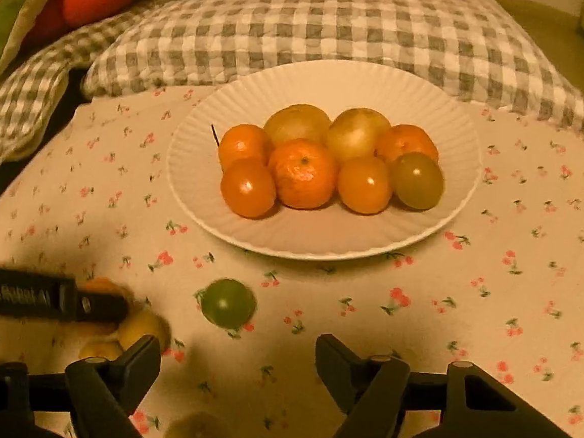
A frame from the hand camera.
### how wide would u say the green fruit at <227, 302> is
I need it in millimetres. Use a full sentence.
The width of the green fruit at <227, 302> is 29 millimetres.

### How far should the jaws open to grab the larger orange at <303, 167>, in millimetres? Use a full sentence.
The real width of the larger orange at <303, 167> is roughly 37 millimetres.

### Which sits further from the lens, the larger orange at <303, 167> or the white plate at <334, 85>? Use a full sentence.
Comparing how far the white plate at <334, 85> and the larger orange at <303, 167> are from the camera, the farther is the white plate.

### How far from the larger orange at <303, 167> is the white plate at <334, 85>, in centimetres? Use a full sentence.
Measured in 3D, the distance from the white plate at <334, 85> to the larger orange at <303, 167> is 12.8 centimetres.

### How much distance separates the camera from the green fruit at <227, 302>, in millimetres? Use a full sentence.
The green fruit at <227, 302> lies at roughly 196 millimetres from the camera.

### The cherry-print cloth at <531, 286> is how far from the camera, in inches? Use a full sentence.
The camera is separated from the cherry-print cloth at <531, 286> by 7.0 inches.

